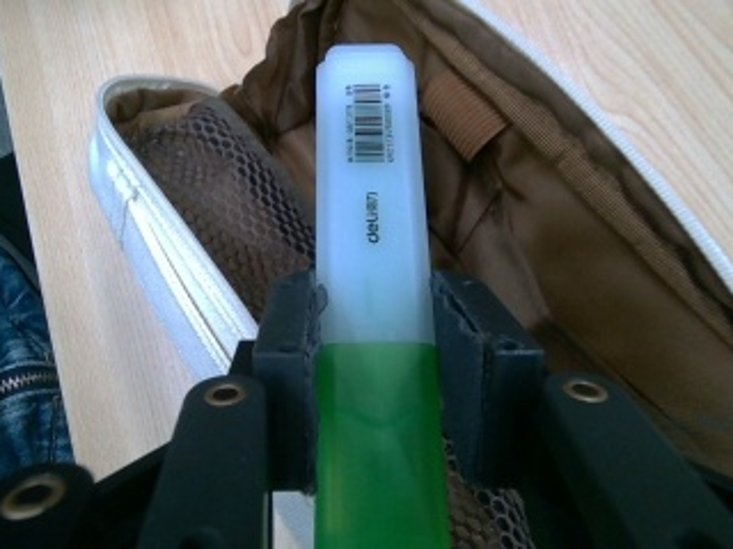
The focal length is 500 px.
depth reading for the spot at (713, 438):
0.111 meters.
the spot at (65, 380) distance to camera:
0.204 meters.
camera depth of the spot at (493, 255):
0.178 meters.
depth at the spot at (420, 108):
0.155 meters.
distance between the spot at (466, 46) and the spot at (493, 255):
0.071 meters.
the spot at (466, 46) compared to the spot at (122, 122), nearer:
The spot at (466, 46).
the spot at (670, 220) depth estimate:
0.111 meters.
